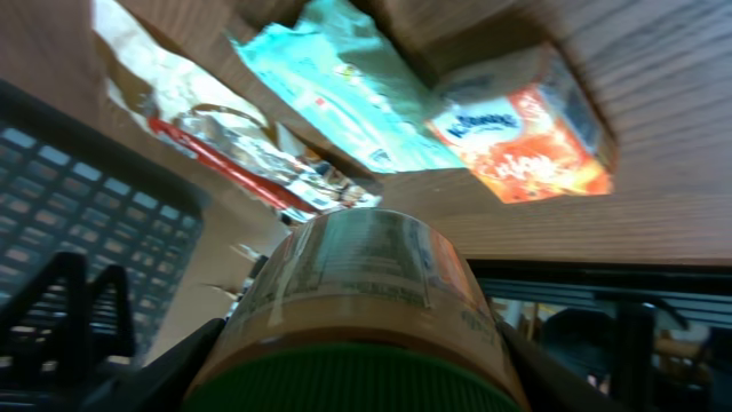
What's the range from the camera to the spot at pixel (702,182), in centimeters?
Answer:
16.9 centimeters.
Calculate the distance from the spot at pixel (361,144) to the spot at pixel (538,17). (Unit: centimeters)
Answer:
10.7 centimeters.
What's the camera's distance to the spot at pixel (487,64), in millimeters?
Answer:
152 millimeters.
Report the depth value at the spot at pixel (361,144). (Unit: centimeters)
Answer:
21.1 centimeters.
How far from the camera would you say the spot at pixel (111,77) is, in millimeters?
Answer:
290 millimeters.
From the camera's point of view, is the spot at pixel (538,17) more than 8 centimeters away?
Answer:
Yes.
